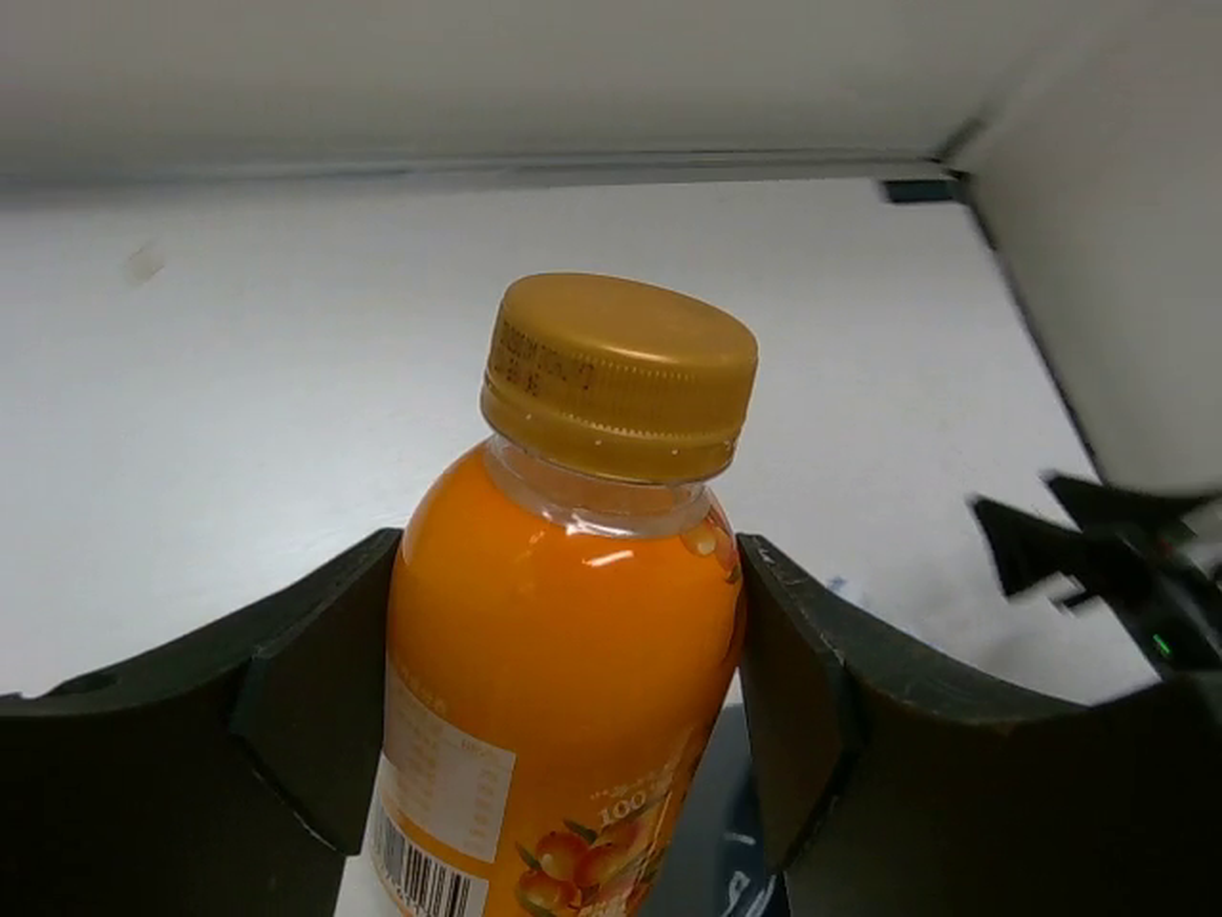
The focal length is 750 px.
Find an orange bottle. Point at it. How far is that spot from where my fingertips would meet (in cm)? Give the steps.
Where the fingertips would meet: at (569, 550), depth ~ 14.9 cm
Orange bottle: at (566, 635), depth ~ 10.4 cm
Ahead = object depth - fingertip depth = 10.4 - 14.9 = -4.5 cm
Right of the fingertips ~ 0.1 cm
Down from the fingertips ~ 0.7 cm
Straight-line distance = sqrt(ahead**2 + right**2 + down**2) = sqrt((-4.5)**2 + 0.1**2 + 0.7**2) = 4.6 cm
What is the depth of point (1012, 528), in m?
0.521
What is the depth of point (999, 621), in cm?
66.8
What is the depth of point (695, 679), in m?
0.113
